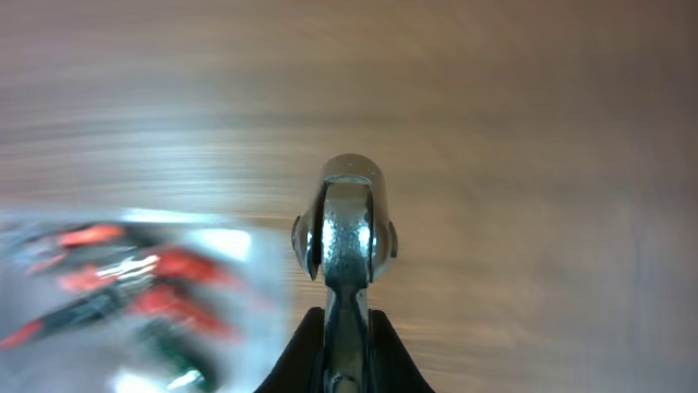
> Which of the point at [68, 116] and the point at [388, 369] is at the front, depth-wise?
point at [388, 369]
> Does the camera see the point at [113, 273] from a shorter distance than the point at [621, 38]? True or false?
false
